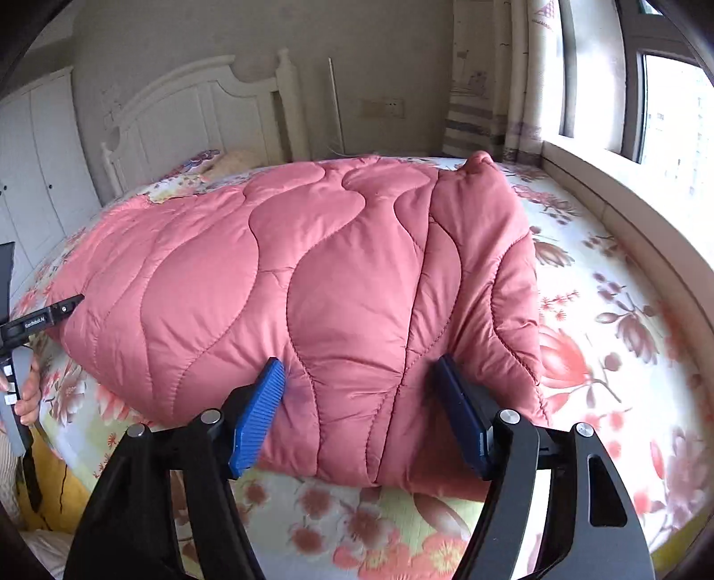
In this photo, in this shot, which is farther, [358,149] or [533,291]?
[358,149]

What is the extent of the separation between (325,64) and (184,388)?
4.092 ft

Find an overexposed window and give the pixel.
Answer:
(670,103)

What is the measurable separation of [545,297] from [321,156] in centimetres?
118.2

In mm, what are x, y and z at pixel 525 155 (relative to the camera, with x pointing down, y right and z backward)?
(-282, 336, -427)

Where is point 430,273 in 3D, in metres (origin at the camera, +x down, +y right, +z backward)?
(-0.011, 0.035, -0.128)

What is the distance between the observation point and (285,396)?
0.110 meters

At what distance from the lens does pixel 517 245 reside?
125 millimetres

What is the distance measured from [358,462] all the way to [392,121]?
1.213m

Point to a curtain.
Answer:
(491, 76)

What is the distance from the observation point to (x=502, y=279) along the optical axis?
0.115 m

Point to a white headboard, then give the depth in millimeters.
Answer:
(201, 107), 960 millimeters

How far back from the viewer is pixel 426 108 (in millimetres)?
930

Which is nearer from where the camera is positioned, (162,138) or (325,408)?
(325,408)

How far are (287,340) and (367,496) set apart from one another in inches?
3.17

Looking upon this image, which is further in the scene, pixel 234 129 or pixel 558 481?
pixel 234 129

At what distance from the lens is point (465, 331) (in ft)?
0.362

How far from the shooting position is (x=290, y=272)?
137 mm

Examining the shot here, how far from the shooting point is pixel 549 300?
17.7 cm

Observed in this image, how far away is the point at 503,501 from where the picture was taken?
4.2 cm
